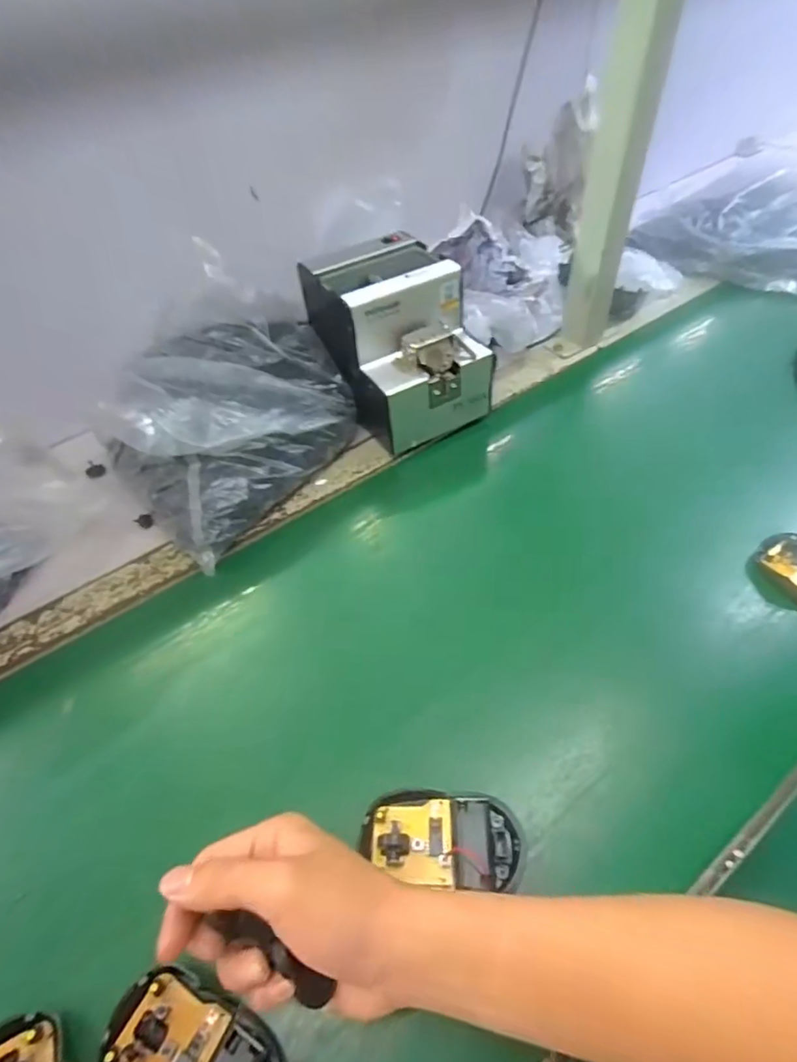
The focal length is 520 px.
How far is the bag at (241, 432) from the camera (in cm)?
52.4
